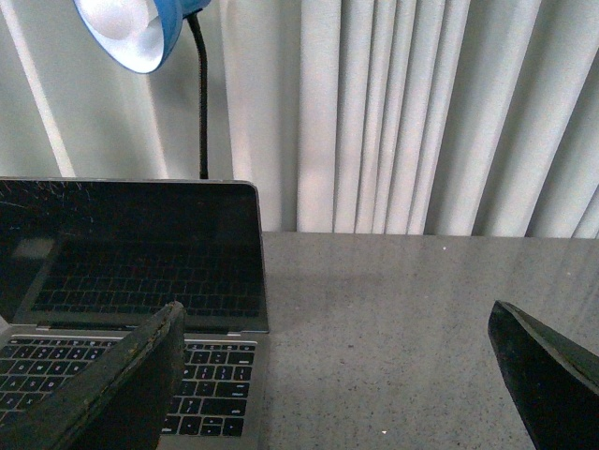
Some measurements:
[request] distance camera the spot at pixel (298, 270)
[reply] roughly 54.4 centimetres
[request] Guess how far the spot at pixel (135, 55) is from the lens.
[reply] roughly 37.1 centimetres
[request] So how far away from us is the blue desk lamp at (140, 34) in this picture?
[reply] roughly 35.8 centimetres
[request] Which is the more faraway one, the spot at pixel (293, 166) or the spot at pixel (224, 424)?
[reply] the spot at pixel (293, 166)
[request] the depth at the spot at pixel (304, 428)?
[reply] roughly 33.8 centimetres
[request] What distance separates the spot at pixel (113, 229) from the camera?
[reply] roughly 33.1 centimetres
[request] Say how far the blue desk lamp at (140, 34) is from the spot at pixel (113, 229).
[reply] roughly 19.1 centimetres
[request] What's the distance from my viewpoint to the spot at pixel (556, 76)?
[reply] roughly 49.3 centimetres
